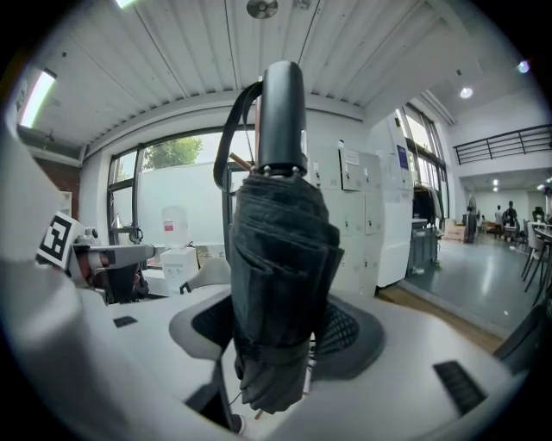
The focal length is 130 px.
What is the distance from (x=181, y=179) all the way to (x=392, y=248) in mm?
2960

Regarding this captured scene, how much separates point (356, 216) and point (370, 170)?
1.804 ft

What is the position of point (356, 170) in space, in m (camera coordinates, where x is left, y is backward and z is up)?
(-0.794, -1.151, 0.522)

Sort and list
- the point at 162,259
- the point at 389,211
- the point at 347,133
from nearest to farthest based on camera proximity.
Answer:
the point at 162,259 < the point at 389,211 < the point at 347,133

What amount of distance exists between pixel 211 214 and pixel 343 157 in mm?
1762

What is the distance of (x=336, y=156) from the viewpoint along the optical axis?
3.683 feet

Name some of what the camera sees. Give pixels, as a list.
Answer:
- umbrella (278,259)

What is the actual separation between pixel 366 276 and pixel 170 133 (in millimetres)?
3460

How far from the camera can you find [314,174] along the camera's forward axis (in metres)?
1.10

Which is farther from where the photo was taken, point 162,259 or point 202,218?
point 202,218

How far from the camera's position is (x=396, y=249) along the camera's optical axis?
1.24 metres

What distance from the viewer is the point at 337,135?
160.4 cm

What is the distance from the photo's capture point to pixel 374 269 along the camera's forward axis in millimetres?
1281

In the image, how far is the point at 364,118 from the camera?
5.172 ft

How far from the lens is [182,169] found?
1612 millimetres

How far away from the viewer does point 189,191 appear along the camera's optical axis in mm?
1649

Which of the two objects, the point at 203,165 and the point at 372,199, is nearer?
the point at 372,199

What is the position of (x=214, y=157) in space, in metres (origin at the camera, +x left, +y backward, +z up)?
(0.945, -1.699, 0.955)
